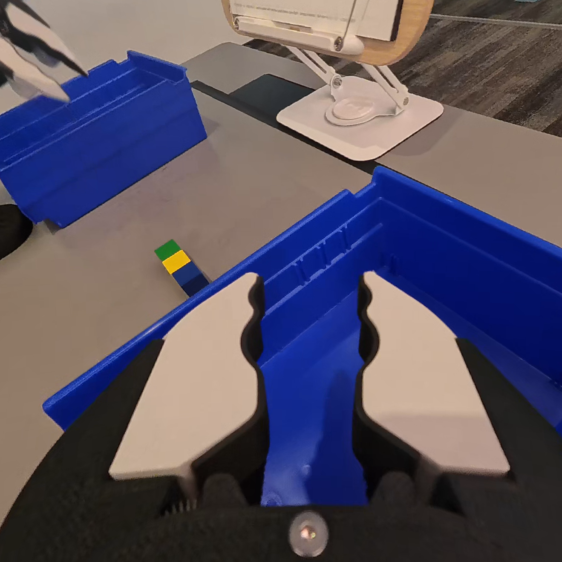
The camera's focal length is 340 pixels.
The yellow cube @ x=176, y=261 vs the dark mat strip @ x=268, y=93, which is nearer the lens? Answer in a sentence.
The yellow cube is nearer the lens.
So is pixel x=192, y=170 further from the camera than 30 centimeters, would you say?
yes
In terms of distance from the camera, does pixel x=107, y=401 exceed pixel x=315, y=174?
no
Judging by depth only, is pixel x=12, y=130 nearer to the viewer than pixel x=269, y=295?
no
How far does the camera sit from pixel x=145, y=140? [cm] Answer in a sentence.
That's 53.8 centimeters.
